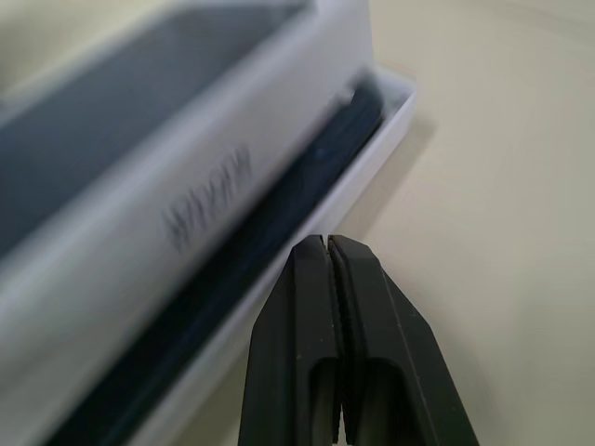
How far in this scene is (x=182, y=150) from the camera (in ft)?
0.248

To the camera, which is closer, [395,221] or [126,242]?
[126,242]

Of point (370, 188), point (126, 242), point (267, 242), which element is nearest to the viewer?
point (126, 242)

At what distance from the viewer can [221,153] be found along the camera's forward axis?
0.082 meters

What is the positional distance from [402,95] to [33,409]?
131 mm

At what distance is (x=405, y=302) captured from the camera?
67 millimetres

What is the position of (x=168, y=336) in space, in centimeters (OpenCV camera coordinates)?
(-2.8, 2.6, 8.3)

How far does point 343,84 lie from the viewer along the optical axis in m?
0.110

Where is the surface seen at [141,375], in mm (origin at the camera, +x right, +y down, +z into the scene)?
(-33, 34, 79)

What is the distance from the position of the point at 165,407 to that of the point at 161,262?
3.1cm

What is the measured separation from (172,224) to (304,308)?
0.112 ft

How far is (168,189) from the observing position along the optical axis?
75mm

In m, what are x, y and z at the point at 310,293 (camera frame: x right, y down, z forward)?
(0.003, 0.013, 0.067)

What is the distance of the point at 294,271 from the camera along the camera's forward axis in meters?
0.072

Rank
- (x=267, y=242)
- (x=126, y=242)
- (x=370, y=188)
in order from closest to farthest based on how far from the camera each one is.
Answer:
(x=126, y=242), (x=267, y=242), (x=370, y=188)

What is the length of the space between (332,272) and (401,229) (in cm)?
4.9

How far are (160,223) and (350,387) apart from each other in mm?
48

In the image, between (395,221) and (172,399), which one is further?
(395,221)

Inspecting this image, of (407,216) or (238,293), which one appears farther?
(407,216)

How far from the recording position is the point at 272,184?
0.102 metres

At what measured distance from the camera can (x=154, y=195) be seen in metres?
0.074

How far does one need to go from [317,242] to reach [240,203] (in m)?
0.024

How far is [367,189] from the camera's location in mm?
126
